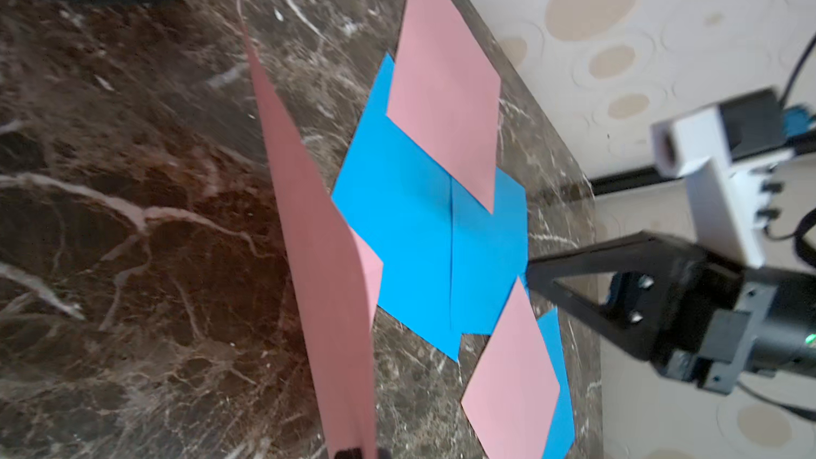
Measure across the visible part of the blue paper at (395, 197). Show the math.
Real span ≈ 21.4 cm
Opposite edges: (361, 117), (459, 345)
Span in pixels = √((459 - 361)² + (345 - 117)²) = 248 px
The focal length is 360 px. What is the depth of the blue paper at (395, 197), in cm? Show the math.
Distance from the camera = focal length × real span / span in pixels = 360 × 21.4 / 248 = 31.1 cm
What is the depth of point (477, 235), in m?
0.397
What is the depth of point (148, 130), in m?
0.178
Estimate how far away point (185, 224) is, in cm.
18.5
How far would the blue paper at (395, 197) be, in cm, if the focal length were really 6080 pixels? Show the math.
Distance from the camera = focal length × real span / span in pixels = 6080 × 21.4 / 248 = 524.6 cm
